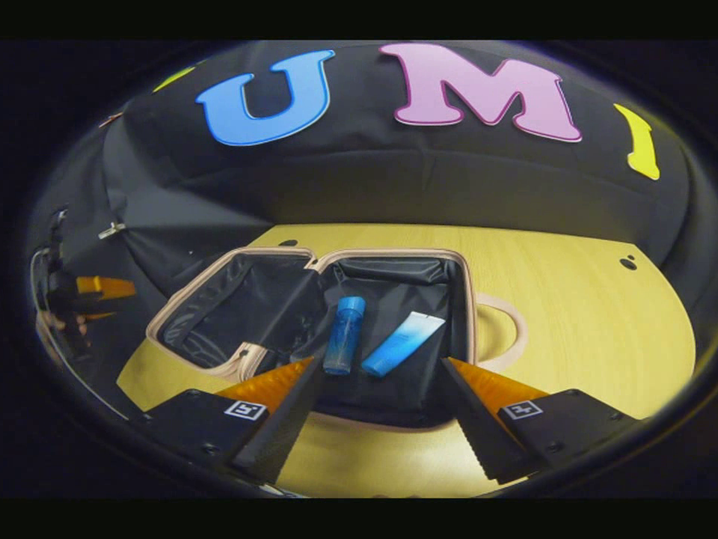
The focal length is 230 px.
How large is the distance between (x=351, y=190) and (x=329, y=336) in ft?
1.22

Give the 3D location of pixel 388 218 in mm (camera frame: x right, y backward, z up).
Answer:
(72, -556, 145)

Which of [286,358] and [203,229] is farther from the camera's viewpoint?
[203,229]

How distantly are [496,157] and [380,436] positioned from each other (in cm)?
54.5

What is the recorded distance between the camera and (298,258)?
41.1 centimetres

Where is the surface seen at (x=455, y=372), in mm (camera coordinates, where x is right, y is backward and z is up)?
(56, -111, -68)

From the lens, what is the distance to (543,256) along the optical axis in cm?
37.0

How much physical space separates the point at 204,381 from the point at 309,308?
250mm

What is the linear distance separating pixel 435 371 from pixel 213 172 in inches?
27.86

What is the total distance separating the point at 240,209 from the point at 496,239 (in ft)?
2.37

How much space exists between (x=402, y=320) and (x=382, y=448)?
0.20 metres

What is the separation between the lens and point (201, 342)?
0.924ft

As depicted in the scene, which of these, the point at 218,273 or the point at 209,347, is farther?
the point at 218,273

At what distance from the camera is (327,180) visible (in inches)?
19.17

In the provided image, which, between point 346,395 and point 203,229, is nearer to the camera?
point 346,395

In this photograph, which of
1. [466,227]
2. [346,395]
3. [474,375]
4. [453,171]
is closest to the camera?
[474,375]

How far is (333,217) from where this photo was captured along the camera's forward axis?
596mm

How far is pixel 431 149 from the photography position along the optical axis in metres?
0.36

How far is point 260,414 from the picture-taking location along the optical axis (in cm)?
6.3

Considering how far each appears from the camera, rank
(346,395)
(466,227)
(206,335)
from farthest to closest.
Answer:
(466,227) → (206,335) → (346,395)

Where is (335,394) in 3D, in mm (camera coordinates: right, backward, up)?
(-32, -234, -170)

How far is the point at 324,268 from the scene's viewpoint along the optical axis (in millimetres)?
368

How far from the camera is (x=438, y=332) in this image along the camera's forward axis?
0.28 meters
